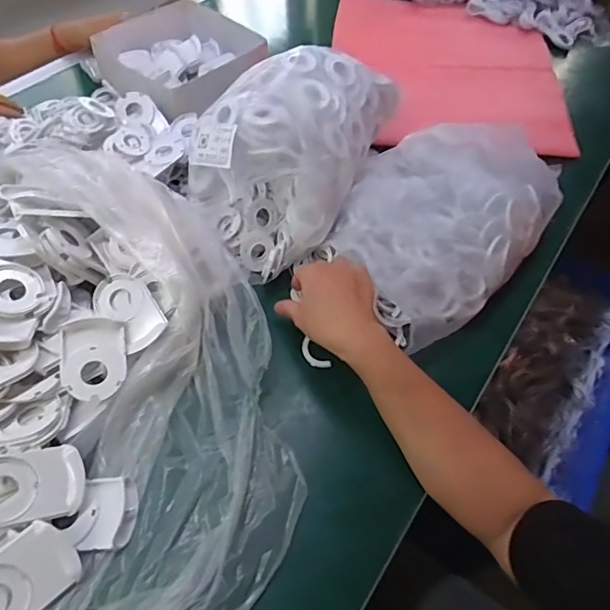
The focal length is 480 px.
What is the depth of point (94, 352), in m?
0.469
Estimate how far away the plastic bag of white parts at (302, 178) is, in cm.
62.4
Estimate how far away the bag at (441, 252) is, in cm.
58.3
